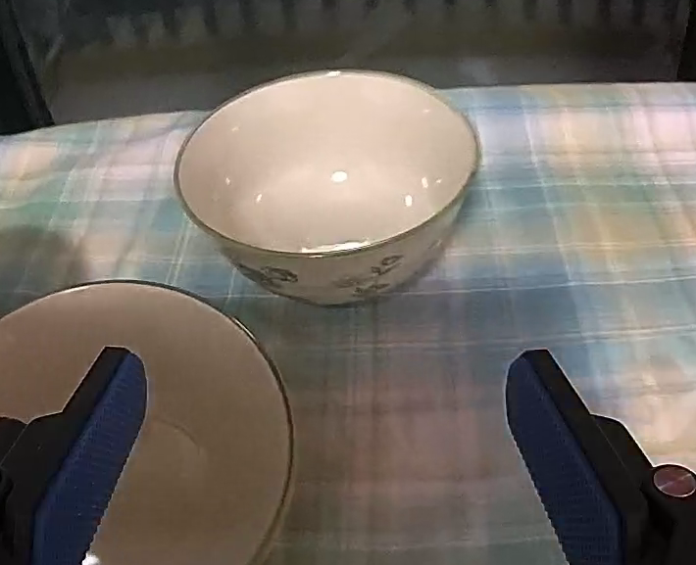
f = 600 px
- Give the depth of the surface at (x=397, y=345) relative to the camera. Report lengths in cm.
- 26.3 centimeters
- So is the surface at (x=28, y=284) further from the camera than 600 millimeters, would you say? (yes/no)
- No
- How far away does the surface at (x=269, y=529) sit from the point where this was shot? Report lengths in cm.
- 14.1 centimeters
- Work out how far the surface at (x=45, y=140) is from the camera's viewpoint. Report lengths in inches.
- 15.1 inches
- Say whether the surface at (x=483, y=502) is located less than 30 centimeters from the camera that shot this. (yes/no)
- Yes
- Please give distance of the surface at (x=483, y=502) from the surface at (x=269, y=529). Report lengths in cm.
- 10.1 centimeters
